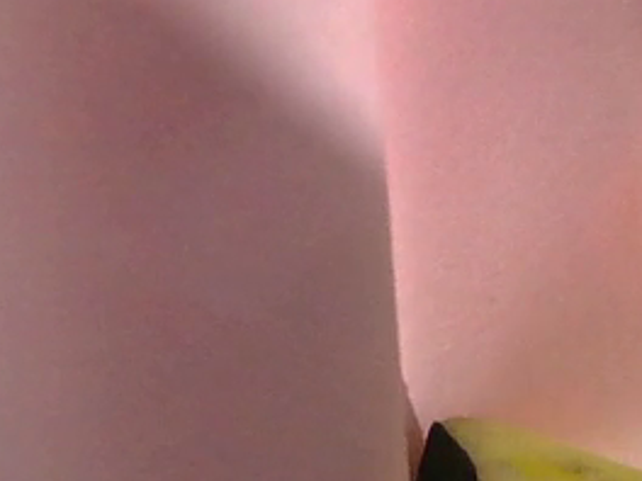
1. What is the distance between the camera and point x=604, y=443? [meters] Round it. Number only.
0.10
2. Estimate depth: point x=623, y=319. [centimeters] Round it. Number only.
10
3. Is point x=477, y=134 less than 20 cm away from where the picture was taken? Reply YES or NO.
YES.
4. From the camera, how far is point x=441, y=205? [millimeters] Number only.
89
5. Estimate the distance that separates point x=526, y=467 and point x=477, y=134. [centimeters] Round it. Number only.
3
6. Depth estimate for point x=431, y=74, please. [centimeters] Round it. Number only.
9
